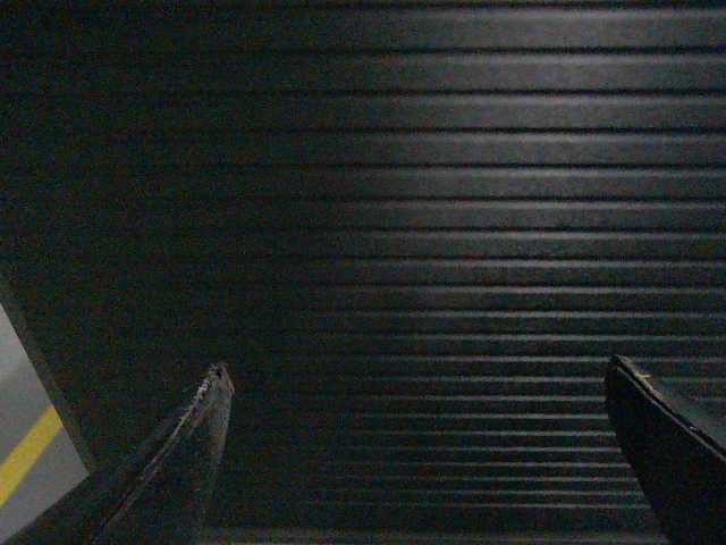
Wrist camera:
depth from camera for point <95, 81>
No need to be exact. Roughly 271 mm.
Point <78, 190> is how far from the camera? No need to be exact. Roughly 303 mm.
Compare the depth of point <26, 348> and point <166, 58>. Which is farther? Point <26, 348>.
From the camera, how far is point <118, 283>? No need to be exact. Roughly 338 mm.
